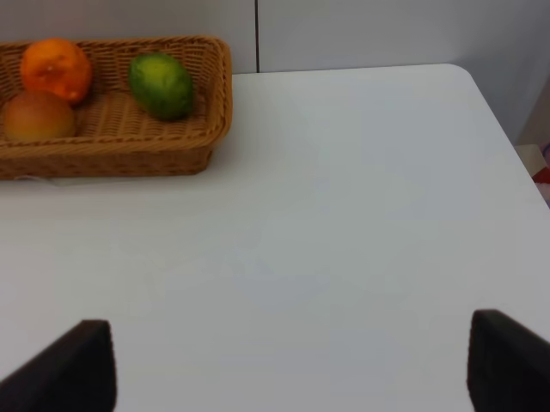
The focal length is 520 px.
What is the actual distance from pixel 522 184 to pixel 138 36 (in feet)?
1.493

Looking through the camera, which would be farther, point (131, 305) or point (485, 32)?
point (485, 32)

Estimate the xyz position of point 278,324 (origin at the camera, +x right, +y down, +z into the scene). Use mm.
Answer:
(4, 92, 414)

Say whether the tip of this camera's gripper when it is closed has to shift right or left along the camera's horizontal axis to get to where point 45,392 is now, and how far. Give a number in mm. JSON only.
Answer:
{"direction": "left", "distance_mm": 46}

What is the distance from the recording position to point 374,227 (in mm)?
484

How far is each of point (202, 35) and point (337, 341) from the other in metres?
0.377

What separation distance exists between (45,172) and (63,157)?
4.3 centimetres

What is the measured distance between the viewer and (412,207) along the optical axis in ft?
1.643

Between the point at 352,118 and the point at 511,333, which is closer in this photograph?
the point at 511,333

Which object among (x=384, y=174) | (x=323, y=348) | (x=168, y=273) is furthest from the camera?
(x=384, y=174)

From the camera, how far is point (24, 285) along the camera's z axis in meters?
0.446

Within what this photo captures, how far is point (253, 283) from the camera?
0.442 metres

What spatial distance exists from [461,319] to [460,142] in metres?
0.229

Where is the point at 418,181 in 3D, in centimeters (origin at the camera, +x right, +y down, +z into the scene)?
(14.6, -2.9, 52.5)

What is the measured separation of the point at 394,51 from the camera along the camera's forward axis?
0.658 m

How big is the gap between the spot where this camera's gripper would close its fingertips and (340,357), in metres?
0.289

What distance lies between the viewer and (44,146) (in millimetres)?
473

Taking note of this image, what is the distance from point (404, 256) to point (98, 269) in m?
0.269

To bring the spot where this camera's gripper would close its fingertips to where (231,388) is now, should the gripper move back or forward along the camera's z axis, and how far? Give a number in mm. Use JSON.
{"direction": "forward", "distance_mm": 260}

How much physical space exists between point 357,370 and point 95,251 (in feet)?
0.827

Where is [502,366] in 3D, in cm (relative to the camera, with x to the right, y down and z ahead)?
(4.8, 3.3, 11.0)

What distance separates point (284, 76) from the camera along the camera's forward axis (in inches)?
26.17

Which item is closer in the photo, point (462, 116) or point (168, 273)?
point (168, 273)

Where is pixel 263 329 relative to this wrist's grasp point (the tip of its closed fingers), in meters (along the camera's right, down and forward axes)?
(-0.013, 0.064, 0.292)

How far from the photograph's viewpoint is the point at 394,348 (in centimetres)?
39.8

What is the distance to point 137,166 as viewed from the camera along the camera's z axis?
517 millimetres

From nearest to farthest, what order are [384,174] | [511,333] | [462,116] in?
[511,333], [384,174], [462,116]
